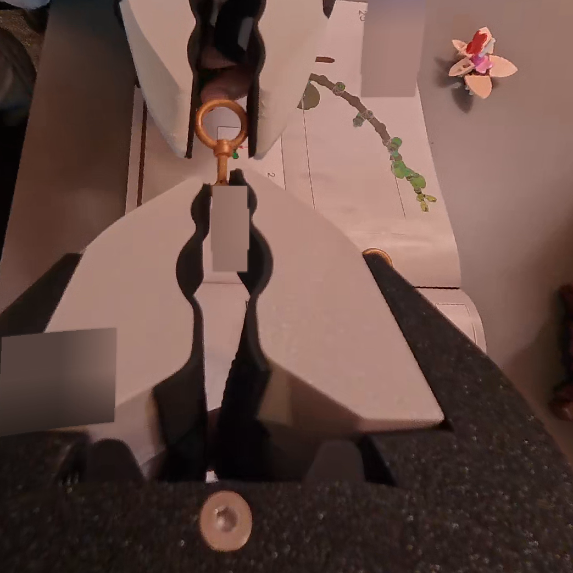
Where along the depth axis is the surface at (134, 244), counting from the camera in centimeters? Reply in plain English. 9.3 centimeters.
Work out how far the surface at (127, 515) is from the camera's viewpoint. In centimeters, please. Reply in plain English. It's roughly 5.3 centimeters from the lens.
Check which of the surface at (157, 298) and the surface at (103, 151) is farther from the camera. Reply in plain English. The surface at (103, 151) is the farther one.
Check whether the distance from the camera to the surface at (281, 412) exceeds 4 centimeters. Yes.
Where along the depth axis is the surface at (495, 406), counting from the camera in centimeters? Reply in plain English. I'd say 7.4 centimeters.
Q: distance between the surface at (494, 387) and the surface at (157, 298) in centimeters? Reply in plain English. It's about 5.7 centimeters.
